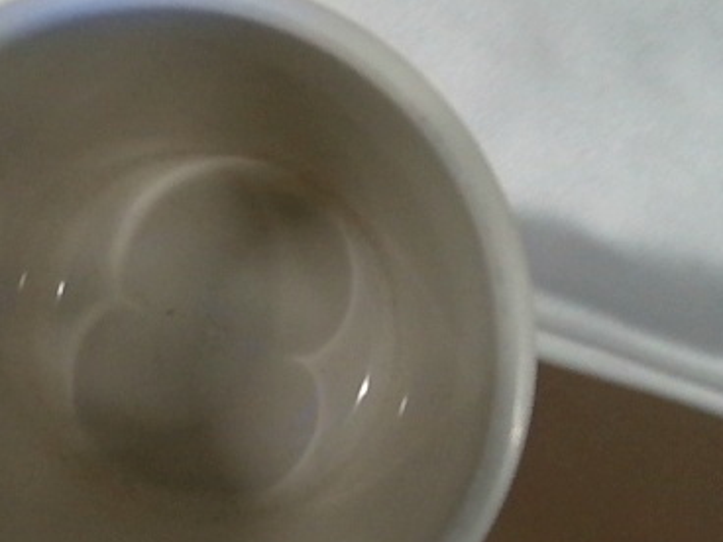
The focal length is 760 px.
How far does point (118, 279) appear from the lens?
0.167 m

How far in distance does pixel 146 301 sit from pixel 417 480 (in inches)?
3.30

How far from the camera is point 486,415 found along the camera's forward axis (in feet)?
0.315

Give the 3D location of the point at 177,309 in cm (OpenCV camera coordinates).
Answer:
(-4.2, 0.9, 17.1)

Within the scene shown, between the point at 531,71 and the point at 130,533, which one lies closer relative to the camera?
the point at 130,533

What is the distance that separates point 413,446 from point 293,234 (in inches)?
2.53

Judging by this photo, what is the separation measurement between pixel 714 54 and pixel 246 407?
0.208 metres

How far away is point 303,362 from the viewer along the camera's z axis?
176 mm

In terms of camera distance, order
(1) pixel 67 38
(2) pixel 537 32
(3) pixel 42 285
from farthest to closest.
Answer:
1. (2) pixel 537 32
2. (3) pixel 42 285
3. (1) pixel 67 38

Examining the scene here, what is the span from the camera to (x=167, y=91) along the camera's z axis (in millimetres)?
125

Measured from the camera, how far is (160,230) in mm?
169

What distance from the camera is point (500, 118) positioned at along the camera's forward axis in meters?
0.273

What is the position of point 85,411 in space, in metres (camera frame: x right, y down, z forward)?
(-0.062, 0.032, 0.164)

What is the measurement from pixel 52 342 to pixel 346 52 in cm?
9.2

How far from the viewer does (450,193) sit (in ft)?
0.603

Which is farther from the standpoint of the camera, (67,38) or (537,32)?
(537,32)

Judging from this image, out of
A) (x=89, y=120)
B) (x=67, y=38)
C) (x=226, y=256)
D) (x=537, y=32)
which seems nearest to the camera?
(x=67, y=38)

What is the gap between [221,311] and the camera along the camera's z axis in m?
0.173

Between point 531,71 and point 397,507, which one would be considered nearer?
point 397,507

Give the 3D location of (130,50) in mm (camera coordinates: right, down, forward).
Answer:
(-33, -32, 107)

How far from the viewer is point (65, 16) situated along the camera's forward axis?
0.306 ft

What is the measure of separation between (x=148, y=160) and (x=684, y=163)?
198 millimetres

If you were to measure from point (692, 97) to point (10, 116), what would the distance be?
23.9cm
